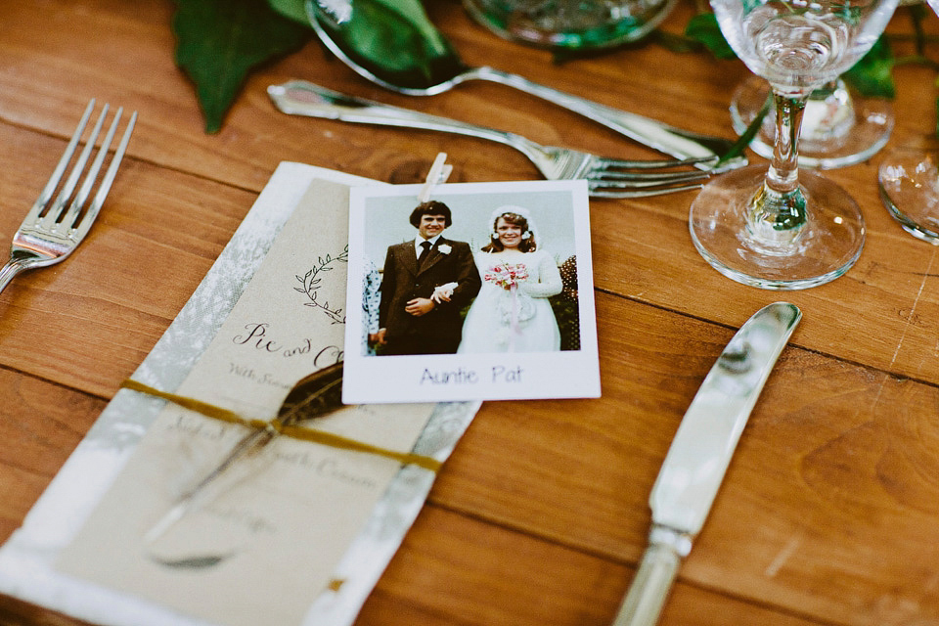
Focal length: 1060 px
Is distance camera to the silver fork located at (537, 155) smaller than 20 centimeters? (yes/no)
no

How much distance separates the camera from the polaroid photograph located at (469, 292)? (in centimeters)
~38 centimeters

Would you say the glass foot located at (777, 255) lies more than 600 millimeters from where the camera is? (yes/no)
no

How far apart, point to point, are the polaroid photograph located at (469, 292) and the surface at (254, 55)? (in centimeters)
~17 centimeters

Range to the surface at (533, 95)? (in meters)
~0.46 meters

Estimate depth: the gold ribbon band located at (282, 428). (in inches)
~14 inches

